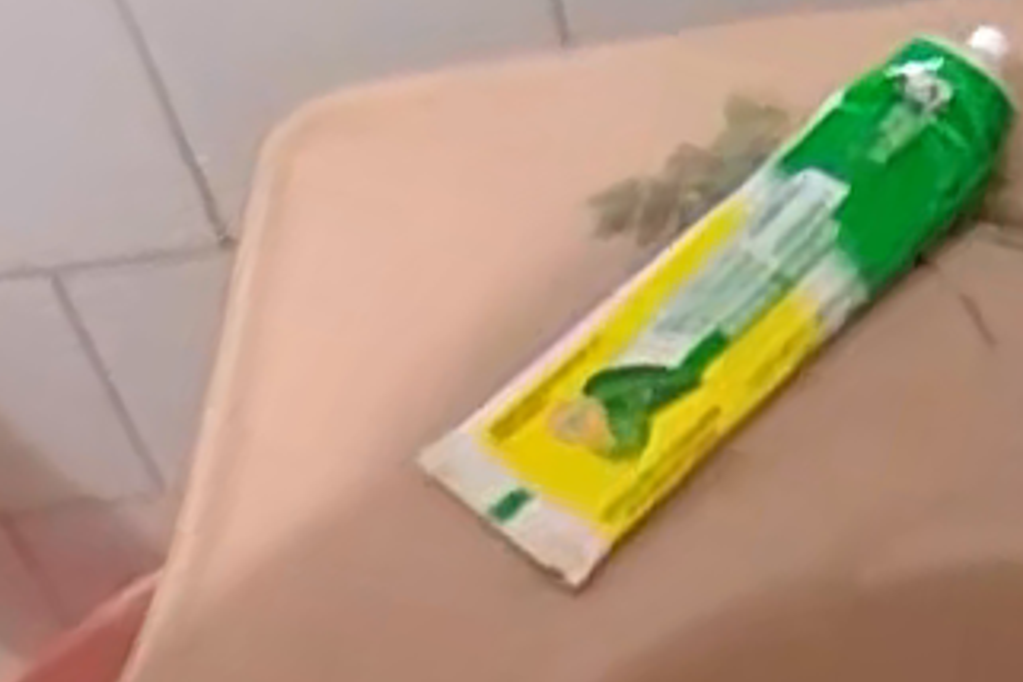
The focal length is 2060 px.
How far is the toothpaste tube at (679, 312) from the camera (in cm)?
55.3
